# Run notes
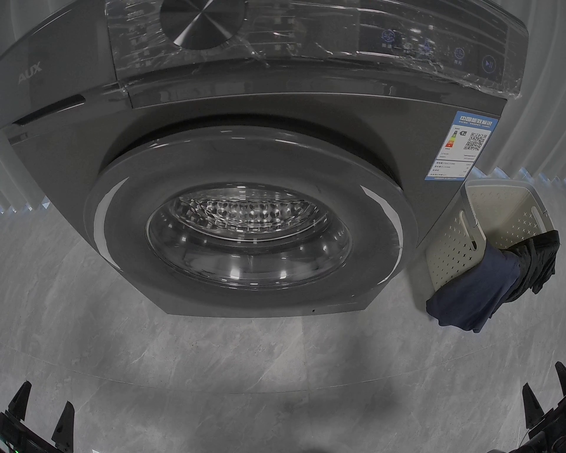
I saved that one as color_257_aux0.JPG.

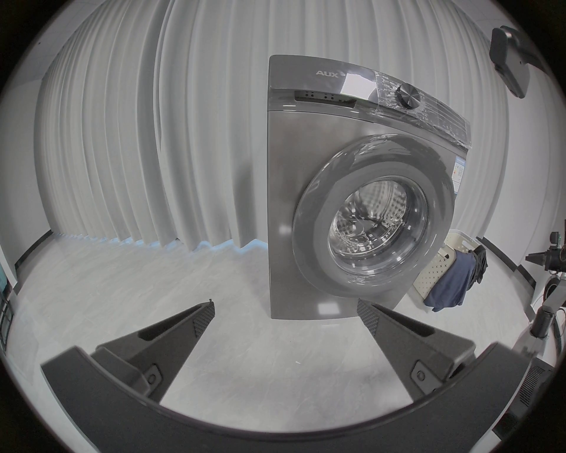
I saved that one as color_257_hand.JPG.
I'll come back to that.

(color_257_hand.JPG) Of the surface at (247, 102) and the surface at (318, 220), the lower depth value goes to the surface at (318, 220).
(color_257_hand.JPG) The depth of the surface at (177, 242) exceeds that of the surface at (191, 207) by 152 millimetres.
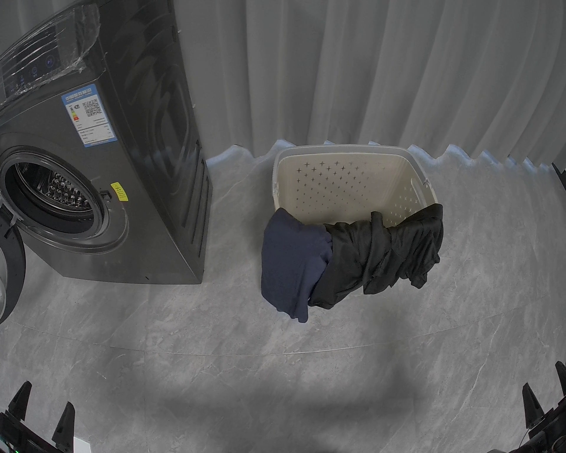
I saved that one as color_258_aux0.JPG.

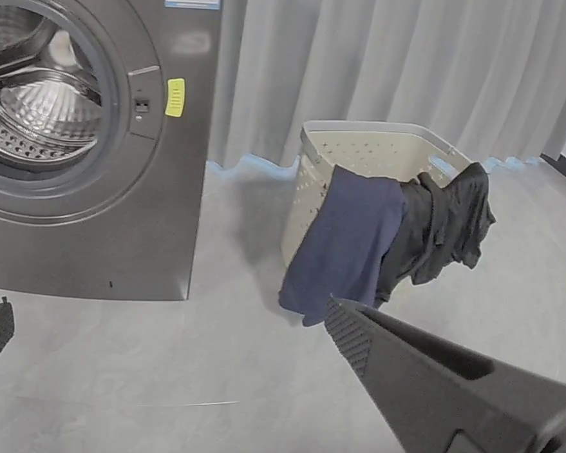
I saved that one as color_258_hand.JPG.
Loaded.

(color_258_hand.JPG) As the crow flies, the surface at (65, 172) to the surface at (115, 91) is 168 millimetres.
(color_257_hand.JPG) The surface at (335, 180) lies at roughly 292 millimetres from the camera.
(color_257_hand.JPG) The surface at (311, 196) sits 303 millimetres from the camera.
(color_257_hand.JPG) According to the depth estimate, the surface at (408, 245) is 398 millimetres from the camera.
